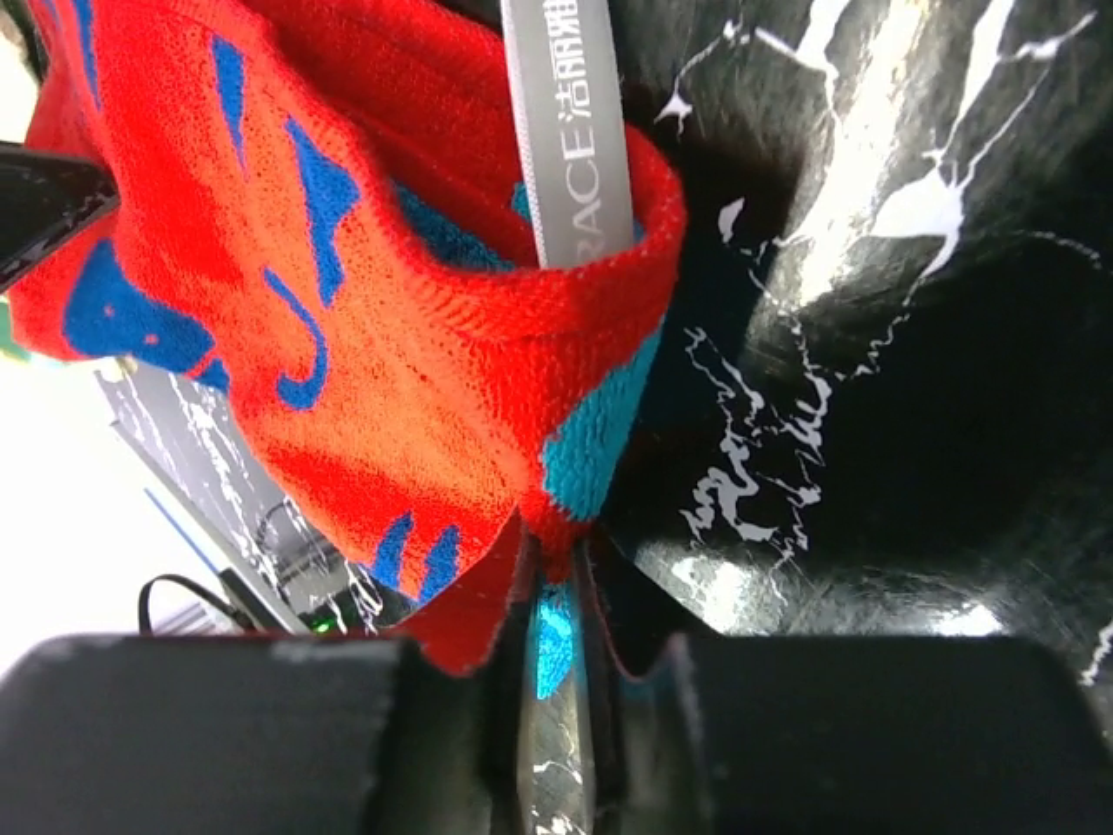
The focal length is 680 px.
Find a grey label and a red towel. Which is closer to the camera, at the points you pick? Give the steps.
Grey label: pixel (562, 65), depth ≈ 8.6 cm
Red towel: pixel (423, 399), depth ≈ 14.6 cm
Compare the depths: 8.6 < 14.6
Closer to the camera: grey label
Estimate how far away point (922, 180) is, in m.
0.073
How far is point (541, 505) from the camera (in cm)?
11.3
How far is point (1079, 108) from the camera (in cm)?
6.2
